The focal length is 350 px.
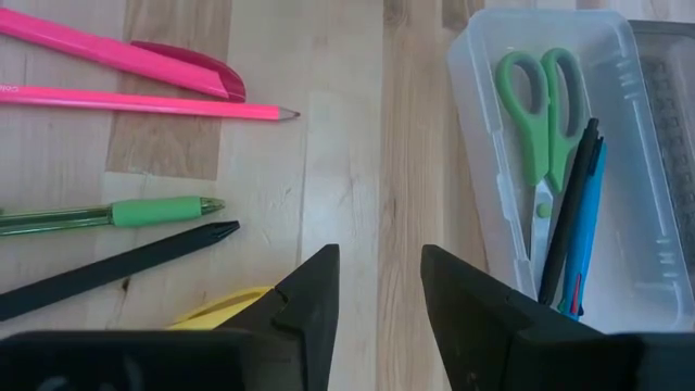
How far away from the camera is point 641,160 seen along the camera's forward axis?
0.778ft

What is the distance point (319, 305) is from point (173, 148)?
0.128 metres

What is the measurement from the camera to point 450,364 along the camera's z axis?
0.275 ft

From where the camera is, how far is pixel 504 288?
0.248ft

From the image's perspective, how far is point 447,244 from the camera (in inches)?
8.42

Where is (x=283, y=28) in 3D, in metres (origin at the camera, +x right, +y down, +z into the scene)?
(-0.036, -0.092, 0.190)

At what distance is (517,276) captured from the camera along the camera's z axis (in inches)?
7.44

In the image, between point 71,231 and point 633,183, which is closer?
point 71,231

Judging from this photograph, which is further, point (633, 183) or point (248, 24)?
point (633, 183)

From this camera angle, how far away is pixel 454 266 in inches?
3.46

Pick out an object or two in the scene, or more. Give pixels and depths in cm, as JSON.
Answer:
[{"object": "supply box", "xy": [623, 65], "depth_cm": 24.0}]

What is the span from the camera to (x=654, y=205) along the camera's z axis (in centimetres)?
23.4

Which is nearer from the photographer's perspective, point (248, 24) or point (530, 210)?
point (248, 24)

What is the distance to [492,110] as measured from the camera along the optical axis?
19.1cm

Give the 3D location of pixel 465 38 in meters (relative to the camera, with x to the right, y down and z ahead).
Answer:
(0.066, -0.091, 0.199)

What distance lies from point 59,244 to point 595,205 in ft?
0.988

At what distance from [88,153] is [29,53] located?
0.047 metres

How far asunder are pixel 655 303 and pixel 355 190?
225 mm
